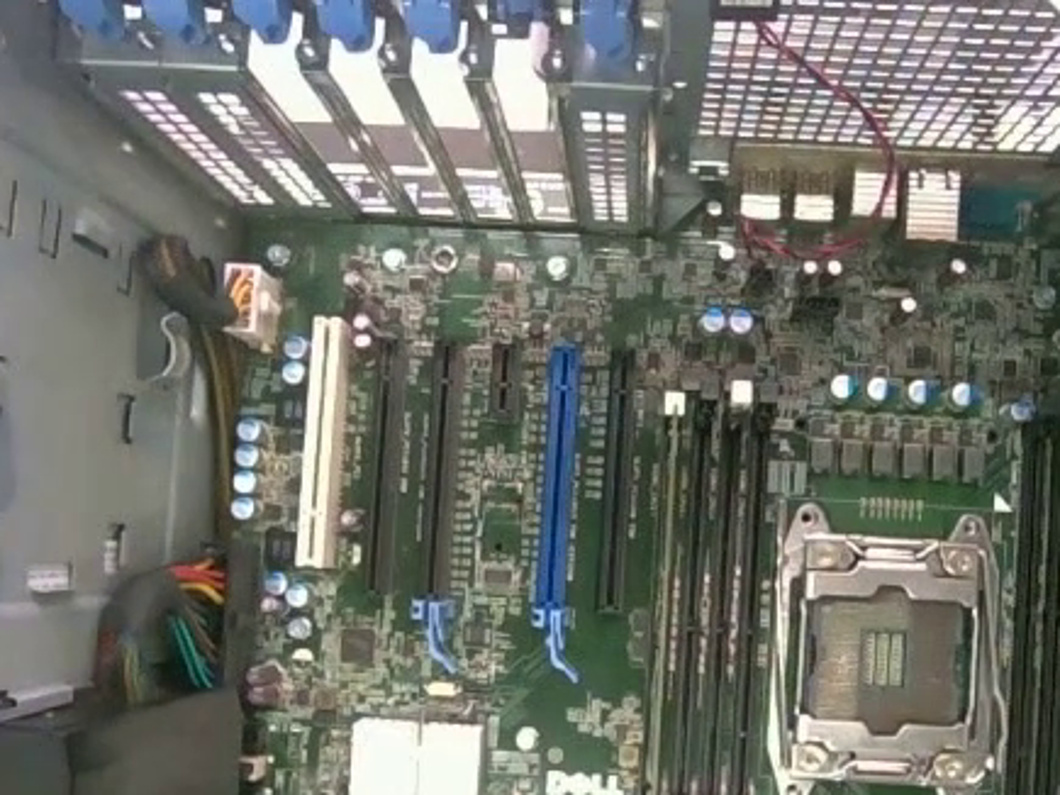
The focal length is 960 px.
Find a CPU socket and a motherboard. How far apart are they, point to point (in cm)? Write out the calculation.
CPU socket: pixel (888, 696), depth: about 32.7 cm
Motherboard: pixel (710, 542), depth: about 33.3 cm
Difference in the image plane: about 8.0 cm
Depth difference = 33.3 - 32.7 = 0.6 cm
Total distance = sqrt(difference in the image plane^2 + depth difference^2) = sqrt(8.0^2 + 0.6^2) = 8.0 cm
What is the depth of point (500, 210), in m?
0.327
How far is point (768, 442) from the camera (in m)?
0.329
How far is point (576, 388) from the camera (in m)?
0.331
